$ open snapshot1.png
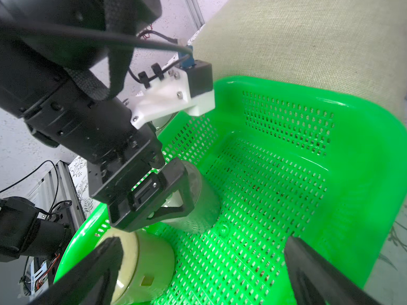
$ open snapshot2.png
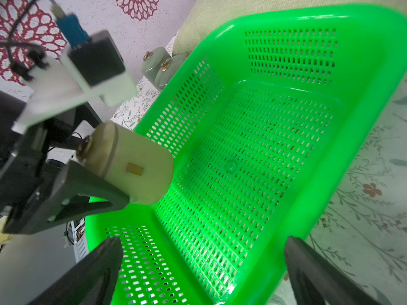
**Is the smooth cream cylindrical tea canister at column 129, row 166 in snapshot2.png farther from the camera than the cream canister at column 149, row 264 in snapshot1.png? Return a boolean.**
false

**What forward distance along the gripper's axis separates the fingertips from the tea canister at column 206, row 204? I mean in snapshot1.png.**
roughly 0.120 m

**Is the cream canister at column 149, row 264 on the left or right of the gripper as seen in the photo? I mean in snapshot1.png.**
left

